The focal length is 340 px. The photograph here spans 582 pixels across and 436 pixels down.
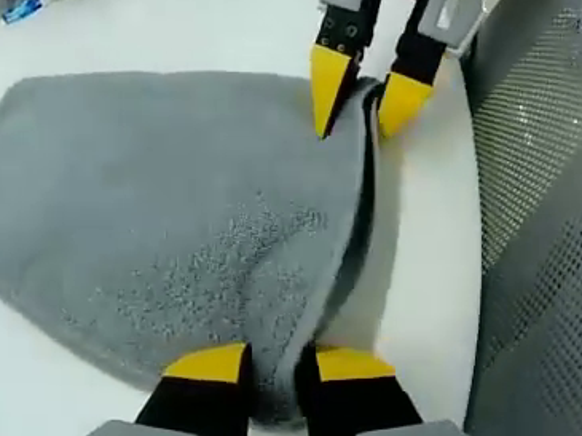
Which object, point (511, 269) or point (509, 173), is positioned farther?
point (509, 173)

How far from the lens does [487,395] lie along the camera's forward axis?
4.31 inches

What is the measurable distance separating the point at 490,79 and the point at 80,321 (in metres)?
0.277

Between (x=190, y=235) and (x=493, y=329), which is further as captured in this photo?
(x=190, y=235)

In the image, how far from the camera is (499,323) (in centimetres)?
12.2

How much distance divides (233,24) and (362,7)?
179mm

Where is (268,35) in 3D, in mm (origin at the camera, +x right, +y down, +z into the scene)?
(-20, -155, 261)

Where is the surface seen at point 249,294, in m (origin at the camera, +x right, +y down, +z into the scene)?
(-0.017, 0.032, 0.138)

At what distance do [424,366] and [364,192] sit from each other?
0.282 ft

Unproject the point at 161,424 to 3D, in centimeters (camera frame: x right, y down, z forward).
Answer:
(-3.0, 4.9, 6.5)

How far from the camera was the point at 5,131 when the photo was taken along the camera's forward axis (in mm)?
222

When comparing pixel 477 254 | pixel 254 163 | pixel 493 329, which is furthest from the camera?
pixel 254 163

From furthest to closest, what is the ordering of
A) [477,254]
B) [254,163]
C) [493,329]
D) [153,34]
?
1. [153,34]
2. [254,163]
3. [477,254]
4. [493,329]

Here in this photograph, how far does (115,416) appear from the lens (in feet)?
0.391

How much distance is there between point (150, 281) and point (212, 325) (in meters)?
0.037

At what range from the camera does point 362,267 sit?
14.8 centimetres

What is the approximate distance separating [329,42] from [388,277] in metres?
0.121

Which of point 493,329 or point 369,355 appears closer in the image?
point 369,355

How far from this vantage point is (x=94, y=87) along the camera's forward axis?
0.234 metres

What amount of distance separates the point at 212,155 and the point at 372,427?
0.154 meters

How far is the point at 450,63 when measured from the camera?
22.2 cm

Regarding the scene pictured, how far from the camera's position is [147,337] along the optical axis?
129 millimetres

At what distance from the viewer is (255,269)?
144mm
